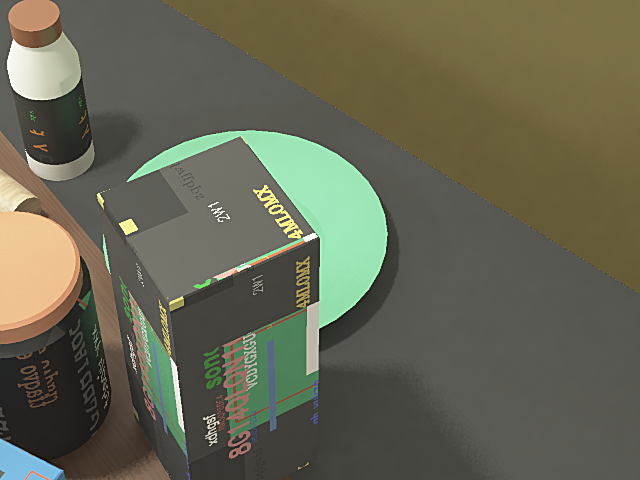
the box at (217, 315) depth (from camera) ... 24.5 inches.
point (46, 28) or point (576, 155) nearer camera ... Point (46, 28).
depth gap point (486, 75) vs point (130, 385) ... 14.4 inches.
